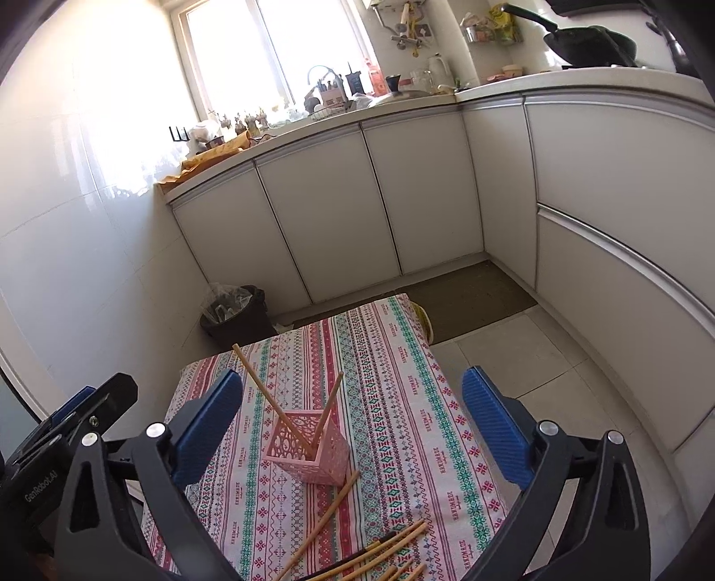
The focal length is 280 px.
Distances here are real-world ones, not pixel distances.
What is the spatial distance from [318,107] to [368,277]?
3.042 ft

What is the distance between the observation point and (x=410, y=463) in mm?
310

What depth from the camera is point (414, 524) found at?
23.3cm

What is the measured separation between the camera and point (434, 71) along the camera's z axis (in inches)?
40.42

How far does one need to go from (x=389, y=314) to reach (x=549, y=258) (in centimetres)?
54.3

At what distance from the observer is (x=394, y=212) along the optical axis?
1.006 meters

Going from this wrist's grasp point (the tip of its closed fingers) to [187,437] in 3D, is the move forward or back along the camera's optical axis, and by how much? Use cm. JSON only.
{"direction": "back", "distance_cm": 6.1}

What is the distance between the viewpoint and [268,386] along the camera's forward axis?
1.654ft

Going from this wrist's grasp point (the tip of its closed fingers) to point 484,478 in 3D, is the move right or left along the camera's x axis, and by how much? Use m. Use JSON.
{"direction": "right", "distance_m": 0.162}

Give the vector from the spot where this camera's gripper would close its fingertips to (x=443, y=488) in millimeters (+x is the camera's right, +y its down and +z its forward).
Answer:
(110, 200, 134)

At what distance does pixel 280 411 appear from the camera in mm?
321

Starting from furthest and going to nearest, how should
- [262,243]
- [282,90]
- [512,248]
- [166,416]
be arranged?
[282,90] → [262,243] → [512,248] → [166,416]

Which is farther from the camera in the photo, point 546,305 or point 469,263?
point 469,263

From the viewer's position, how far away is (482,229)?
1.075m

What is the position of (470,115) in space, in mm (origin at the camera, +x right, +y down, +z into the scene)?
(423, -647, 764)

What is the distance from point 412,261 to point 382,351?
2.301 ft

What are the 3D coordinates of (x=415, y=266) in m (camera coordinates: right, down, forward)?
(0.265, -0.123, 1.143)

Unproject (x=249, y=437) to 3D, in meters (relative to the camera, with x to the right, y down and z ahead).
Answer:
(-0.181, 0.248, 0.413)

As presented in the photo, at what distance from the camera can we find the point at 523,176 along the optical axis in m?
0.654

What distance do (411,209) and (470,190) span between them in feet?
0.872

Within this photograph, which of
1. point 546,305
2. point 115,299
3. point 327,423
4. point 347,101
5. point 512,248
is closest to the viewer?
point 327,423

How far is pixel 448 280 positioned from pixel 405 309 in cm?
64.3

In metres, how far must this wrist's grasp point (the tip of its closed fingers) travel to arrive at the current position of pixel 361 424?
0.304

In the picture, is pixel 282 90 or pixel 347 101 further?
pixel 282 90

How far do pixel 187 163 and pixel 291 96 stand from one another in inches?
28.25

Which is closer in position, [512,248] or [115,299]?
[115,299]

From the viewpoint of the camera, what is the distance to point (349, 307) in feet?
3.895
